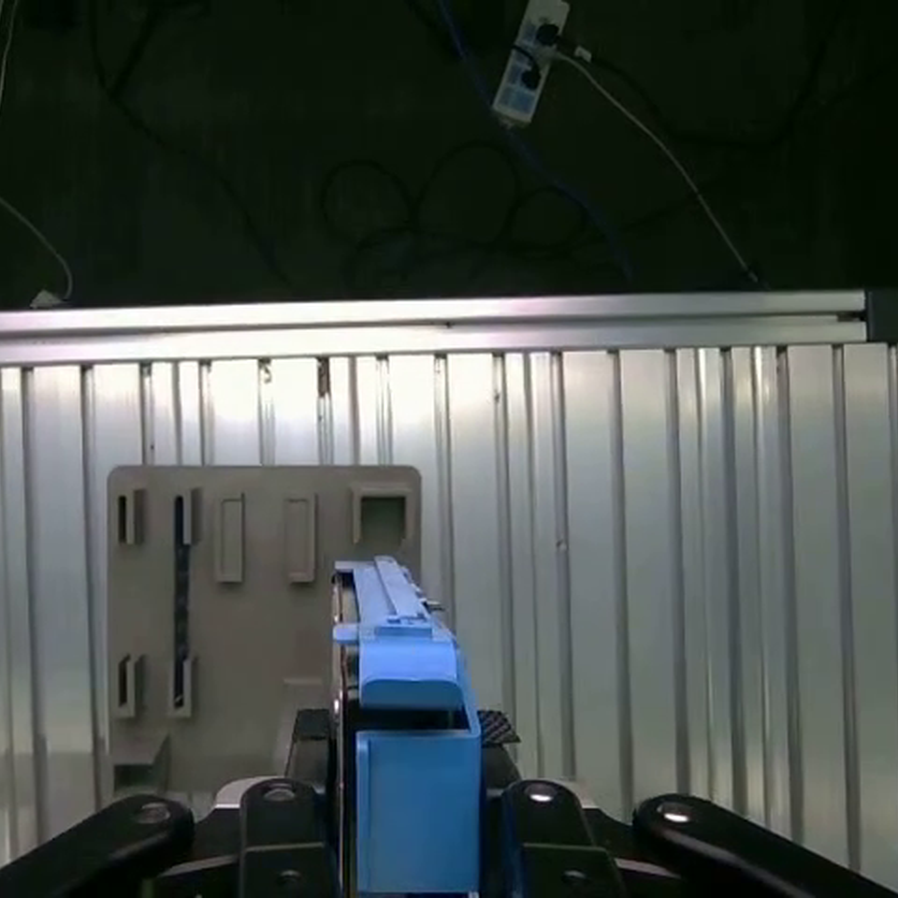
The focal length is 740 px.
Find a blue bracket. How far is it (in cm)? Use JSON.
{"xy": [416, 766], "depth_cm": 12.3}
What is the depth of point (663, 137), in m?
1.360
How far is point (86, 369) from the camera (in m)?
0.505
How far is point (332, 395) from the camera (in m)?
0.505
